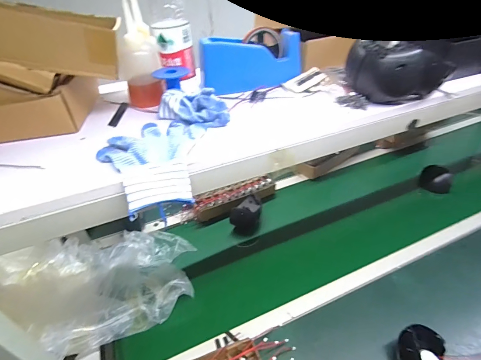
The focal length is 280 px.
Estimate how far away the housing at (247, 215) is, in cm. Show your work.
Edges: (249, 195), (249, 235)
True size ≈ 13.1 cm
Size in pixels = 235 − 195 = 40 px
Distance from the camera = focal length × true size / size in pixels = 280 × 13.1 / 40 = 91.7 cm
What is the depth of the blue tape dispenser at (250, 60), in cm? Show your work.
Edges: (200, 67), (301, 57)
True size ≈ 19.6 cm
Size in pixels = √((301 − 200)² + (67 − 57)²) = 101 px
Distance from the camera = focal length × true size / size in pixels = 280 × 19.6 / 101 = 54.3 cm
